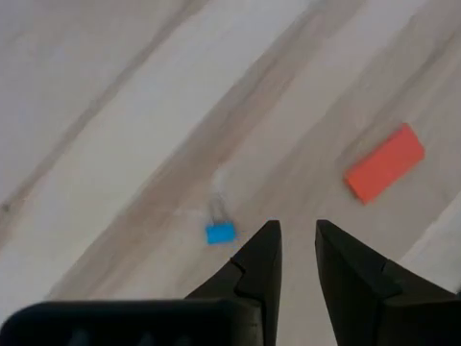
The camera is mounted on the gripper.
Question: Ignoring left-right and up-down, how far ahead of the fingers along the tool axis is the small red eraser?
Answer: 6.8 cm

Question: From the jaws, how far left or right is the small red eraser?
Answer: Right: 5.8 cm

